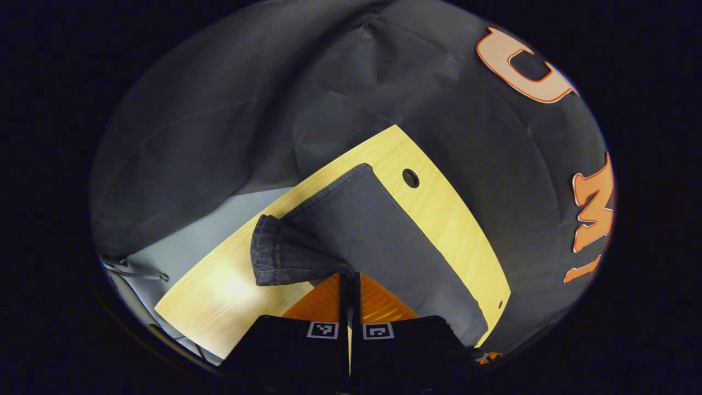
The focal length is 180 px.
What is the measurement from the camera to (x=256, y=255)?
0.486 ft

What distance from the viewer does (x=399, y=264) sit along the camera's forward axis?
11.70 inches

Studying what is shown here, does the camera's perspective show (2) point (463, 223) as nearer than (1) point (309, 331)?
No

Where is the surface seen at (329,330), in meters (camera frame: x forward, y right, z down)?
(0.062, -0.010, 0.070)

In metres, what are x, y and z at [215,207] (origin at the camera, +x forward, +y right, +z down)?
(0.723, -0.706, 0.039)

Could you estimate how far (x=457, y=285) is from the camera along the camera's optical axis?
1.125ft

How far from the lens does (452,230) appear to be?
0.421m

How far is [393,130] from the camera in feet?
1.522

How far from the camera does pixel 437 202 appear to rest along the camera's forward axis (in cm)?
43.1

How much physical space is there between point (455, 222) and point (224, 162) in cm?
81.8

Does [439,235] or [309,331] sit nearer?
[309,331]

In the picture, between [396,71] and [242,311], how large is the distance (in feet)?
2.511

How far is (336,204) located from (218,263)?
0.208 meters

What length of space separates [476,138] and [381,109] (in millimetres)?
345

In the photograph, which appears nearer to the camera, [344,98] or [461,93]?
[461,93]

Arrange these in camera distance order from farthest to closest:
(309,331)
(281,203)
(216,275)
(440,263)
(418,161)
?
1. (418,161)
2. (440,263)
3. (281,203)
4. (216,275)
5. (309,331)

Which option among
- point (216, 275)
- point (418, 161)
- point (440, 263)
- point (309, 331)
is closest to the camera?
point (309, 331)

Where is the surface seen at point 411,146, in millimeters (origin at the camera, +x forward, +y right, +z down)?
(473, 178, -181)

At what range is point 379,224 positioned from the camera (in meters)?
0.309

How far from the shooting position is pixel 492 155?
1.271 ft

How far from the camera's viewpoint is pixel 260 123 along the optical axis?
503mm

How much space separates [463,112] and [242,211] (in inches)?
42.82

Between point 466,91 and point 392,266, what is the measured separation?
1.856 feet
